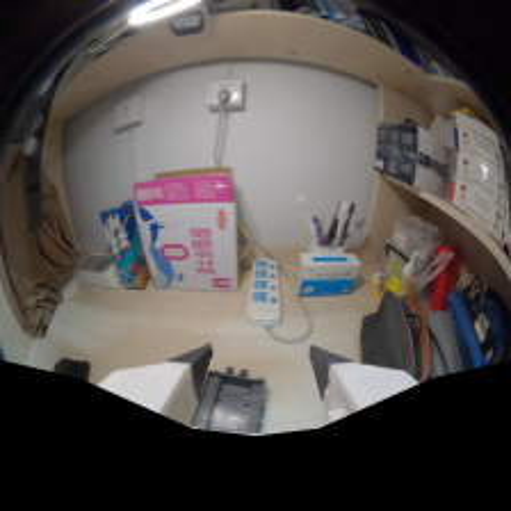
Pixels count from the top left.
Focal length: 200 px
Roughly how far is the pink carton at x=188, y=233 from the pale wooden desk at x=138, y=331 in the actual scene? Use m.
0.246 meters
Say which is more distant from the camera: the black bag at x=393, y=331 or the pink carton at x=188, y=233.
the pink carton
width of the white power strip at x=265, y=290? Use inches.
2.6 inches
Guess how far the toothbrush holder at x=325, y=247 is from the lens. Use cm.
46.1 centimeters
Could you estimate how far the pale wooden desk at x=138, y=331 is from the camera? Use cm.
35.9 centimeters
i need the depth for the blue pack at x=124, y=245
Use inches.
15.7 inches
